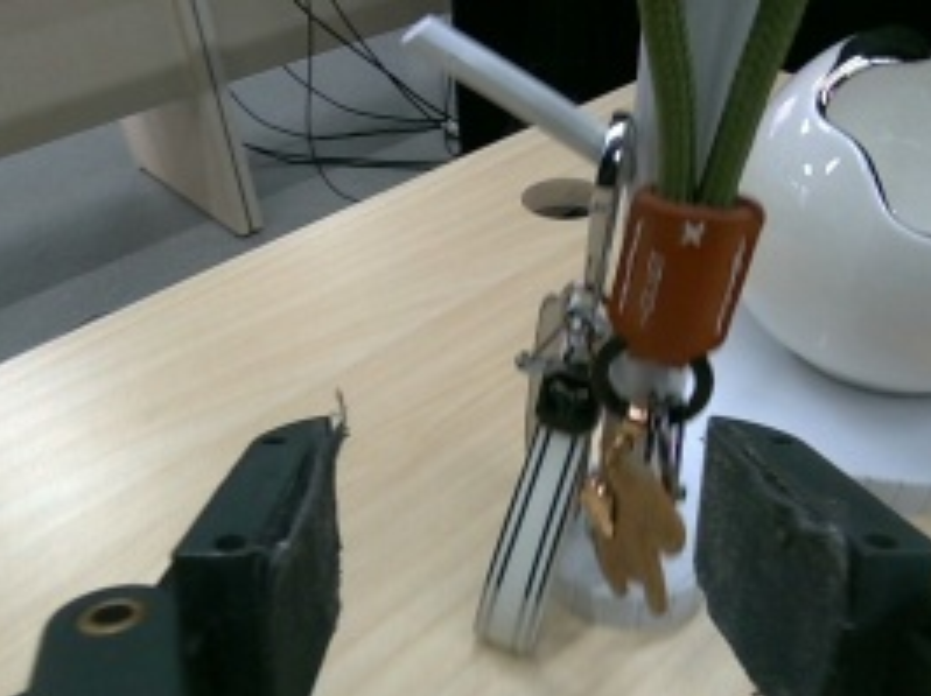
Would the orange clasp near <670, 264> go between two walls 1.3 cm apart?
No
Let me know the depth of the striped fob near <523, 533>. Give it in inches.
About 8.0 in.
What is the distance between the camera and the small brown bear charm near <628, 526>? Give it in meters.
Looks like 0.187 m.
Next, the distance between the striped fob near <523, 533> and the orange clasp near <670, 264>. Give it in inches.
Looks like 3.5 in.
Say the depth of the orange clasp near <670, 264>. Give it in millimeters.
The depth is 144 mm.
